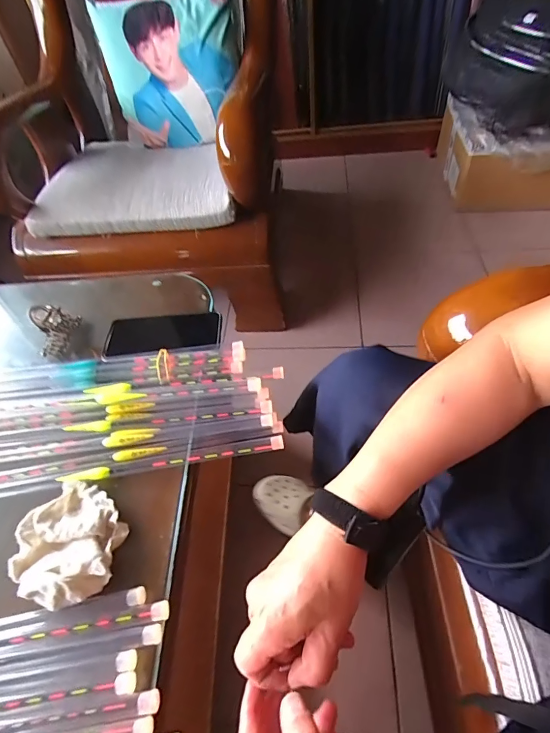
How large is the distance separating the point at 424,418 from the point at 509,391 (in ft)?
0.23

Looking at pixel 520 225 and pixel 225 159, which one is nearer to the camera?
pixel 225 159

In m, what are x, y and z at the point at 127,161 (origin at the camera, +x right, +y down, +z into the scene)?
(-0.425, -0.590, 1.133)

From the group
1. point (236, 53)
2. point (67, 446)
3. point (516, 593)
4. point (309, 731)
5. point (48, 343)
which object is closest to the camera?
point (309, 731)

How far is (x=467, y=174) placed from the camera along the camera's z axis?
1.23m

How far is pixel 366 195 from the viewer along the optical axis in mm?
1422

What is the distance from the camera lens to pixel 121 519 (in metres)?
0.42

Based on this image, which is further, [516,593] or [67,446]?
[67,446]

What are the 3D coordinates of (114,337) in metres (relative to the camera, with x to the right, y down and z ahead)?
(-0.239, -0.044, 0.589)

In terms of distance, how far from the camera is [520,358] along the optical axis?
30.4 centimetres

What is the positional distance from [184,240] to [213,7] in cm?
62.9

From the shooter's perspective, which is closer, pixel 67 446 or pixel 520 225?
pixel 67 446

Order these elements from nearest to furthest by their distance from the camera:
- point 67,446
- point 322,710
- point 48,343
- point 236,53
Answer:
point 322,710, point 67,446, point 48,343, point 236,53

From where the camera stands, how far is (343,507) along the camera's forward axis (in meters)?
0.30

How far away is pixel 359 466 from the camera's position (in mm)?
323

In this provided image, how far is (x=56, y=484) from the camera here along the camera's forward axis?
448 millimetres

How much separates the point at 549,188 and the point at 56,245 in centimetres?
150.5

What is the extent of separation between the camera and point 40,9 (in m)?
1.13

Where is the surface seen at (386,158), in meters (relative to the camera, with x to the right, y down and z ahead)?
(0.487, -0.911, 1.724)

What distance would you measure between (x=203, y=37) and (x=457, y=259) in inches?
39.60

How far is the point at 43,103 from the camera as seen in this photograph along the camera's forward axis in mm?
1098

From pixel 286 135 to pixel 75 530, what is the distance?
168.3cm

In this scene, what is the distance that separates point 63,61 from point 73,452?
1.30 meters
